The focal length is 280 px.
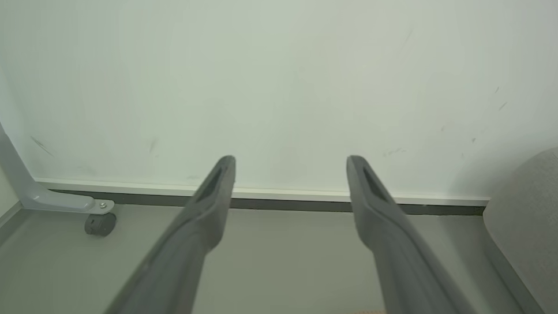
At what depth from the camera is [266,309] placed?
0.56 metres

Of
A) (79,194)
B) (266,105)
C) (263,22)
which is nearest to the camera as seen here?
(263,22)

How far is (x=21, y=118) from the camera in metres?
0.61

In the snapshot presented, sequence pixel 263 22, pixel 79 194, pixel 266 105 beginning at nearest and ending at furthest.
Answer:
pixel 263 22 → pixel 266 105 → pixel 79 194

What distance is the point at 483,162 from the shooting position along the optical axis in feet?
2.21

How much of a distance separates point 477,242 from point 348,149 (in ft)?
1.35

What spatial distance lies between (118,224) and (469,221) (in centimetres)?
91.1

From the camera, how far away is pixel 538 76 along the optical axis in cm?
54.7

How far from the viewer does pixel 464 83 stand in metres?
0.56

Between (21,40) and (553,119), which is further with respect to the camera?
(553,119)

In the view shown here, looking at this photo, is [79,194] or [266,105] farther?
[79,194]

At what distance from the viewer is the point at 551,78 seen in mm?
549

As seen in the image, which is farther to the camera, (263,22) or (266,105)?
(266,105)

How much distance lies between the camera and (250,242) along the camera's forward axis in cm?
68.8

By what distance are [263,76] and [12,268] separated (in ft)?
2.19

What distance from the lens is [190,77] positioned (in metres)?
0.56

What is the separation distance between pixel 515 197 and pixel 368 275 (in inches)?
13.61

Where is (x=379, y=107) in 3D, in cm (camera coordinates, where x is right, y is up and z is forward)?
(21.7, 10.6, 59.5)

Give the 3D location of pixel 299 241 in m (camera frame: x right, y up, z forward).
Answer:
(0.052, -0.211, 0.699)

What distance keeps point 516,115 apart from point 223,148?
2.210 feet

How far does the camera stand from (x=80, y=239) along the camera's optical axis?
2.144 feet

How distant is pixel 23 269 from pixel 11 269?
0.086ft

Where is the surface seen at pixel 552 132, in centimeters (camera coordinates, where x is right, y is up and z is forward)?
(65.5, 5.9, 62.2)
